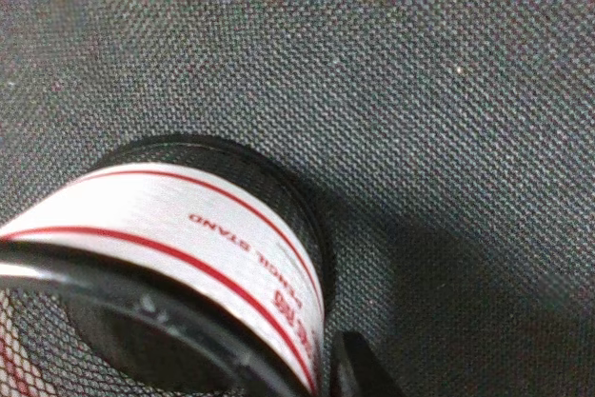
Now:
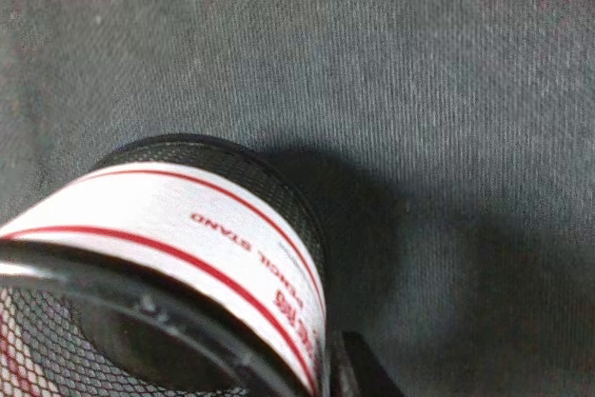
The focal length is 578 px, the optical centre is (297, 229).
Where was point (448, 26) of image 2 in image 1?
[418, 110]
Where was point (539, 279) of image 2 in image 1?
[517, 386]
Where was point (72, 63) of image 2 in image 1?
out of view
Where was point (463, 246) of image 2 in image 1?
[434, 348]
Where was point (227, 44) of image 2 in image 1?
[162, 120]
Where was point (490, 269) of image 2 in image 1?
[464, 375]
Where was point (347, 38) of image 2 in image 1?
[302, 119]
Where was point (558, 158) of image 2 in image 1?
[539, 258]
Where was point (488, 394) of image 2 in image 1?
out of view
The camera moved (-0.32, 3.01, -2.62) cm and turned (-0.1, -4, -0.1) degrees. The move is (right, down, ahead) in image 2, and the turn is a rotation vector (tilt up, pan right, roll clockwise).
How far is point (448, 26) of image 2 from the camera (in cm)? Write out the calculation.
Match in image 1: (418, 110)
Lens distortion: small
With the camera's turn undone = (418, 110) rotated by (0.1, 4, 0.1) degrees = (461, 107)
Shift in y = 107 - 26 = 81 px
Pixels from centre = 107 - 229 = -122 px
Depth = (focal length * move down - pixels from centre * move ahead) / shift = (578 * 3.01 - (-122) * (-2.62)) / 81 = (1739.78 - 319.64) / 81 = 1420.14 / 81 = 17.5 cm
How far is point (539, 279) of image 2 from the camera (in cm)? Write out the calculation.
Match in image 1: (517, 386)
Lens distortion: small
With the camera's turn undone = (517, 386) rotated by (0.1, 4, 0.1) degrees = (564, 390)
Shift in y = 390 - 279 = 111 px
Pixels from centre = 390 - 229 = 161 px
Depth = (focal length * move down - pixels from centre * move ahead) / shift = (578 * 3.01 - 161 * (-2.62)) / 111 = (1739.78 - (-421.82)) / 111 = 2161.6 / 111 = 19.5 cm
